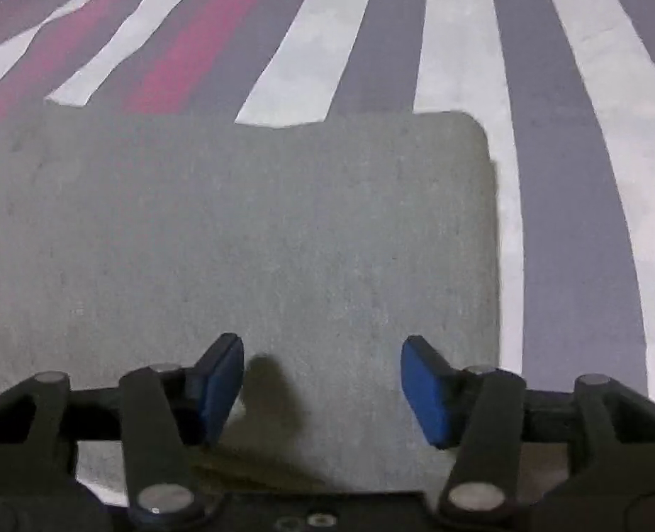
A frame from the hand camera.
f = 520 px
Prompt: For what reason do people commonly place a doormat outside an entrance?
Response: A doormat allows people to wipe dirt and moisture from their shoes before entering.

Prompt: Is the bedspread near (585, 97) in excess of 60 cm from the lens?
Response: No

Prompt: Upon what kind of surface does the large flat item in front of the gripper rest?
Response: It rests on a striped fabric in greyish purple, white and pink.

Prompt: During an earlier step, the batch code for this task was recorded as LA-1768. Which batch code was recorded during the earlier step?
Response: LA-1768

Prompt: which one is more distant the spot near (210, 231) or the point at (87, 360)
Response: spot near (210, 231)

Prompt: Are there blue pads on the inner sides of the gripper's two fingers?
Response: Yes, both fingers have blue pads on their inner sides.

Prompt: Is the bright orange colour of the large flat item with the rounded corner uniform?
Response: The large flat item with the rounded corner is grey, not bright orange.

